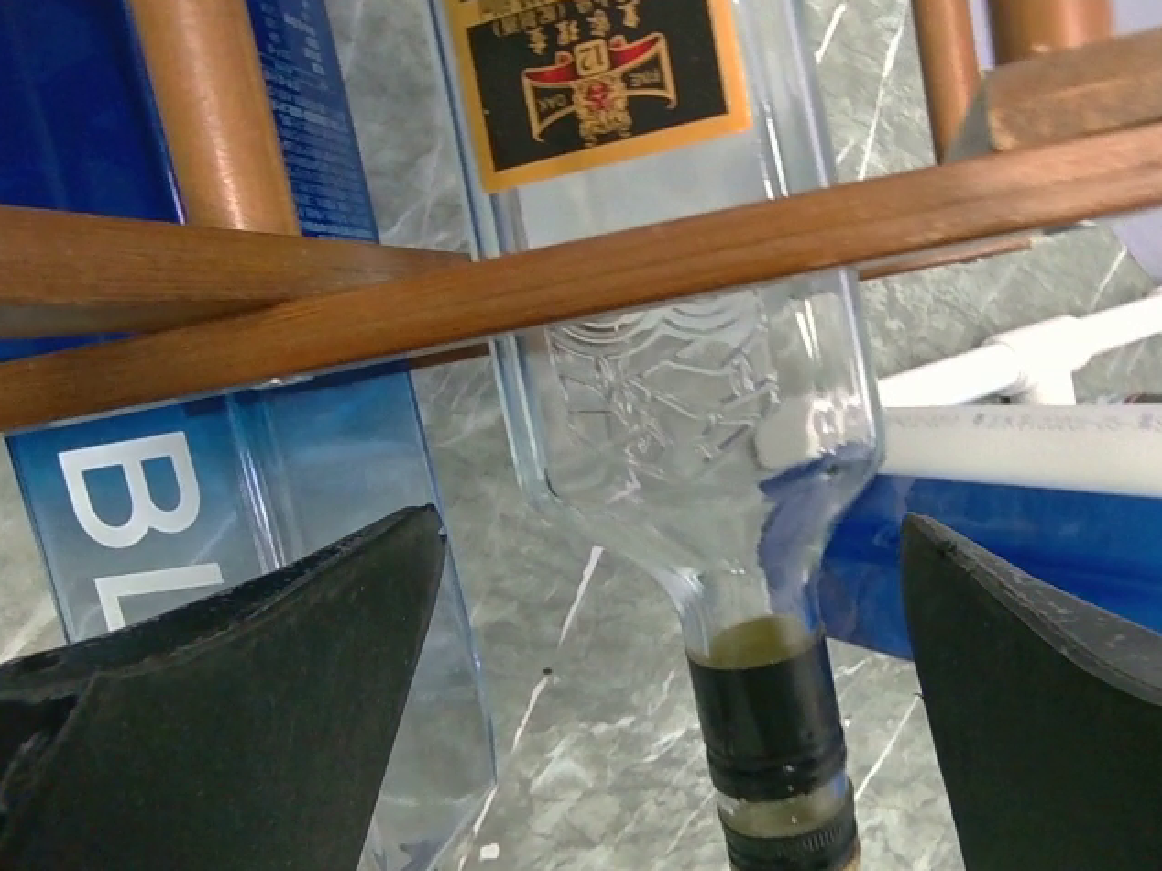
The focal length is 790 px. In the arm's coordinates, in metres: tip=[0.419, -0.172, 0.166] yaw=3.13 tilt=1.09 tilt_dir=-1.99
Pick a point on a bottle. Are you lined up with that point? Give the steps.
Bottle: pixel (693, 429)
Going straight down, the gripper lands at: (667, 528)
Error right in the image ≈ -0.007 m, after correcting for the viewing angle (in raw pixels, the point is right of the landing spot)
Error up in the image ≈ 0.017 m
Image right, in the arm's axes = (cos(yaw), sin(yaw)) = (cos(3.13), sin(3.13)) = (-1.000, 0.012)
Image up, in the arm's axes = (-sin(yaw), cos(yaw)) = (-0.012, -1.000)
Move = error right * image right + error up * image up = -0.007 * (-1.000, 0.012) + 0.017 * (-0.012, -1.000) = (0.007, -0.017) m
Goal = tip + move = (0.419, -0.172) + (0.007, -0.017) = (0.426, -0.189) m
Length of the move = sqrt(0.007^2 + (-0.017)^2) = 0.018 m
Lined up (within 0.02 m)? 0.018 < 0.02, so yes
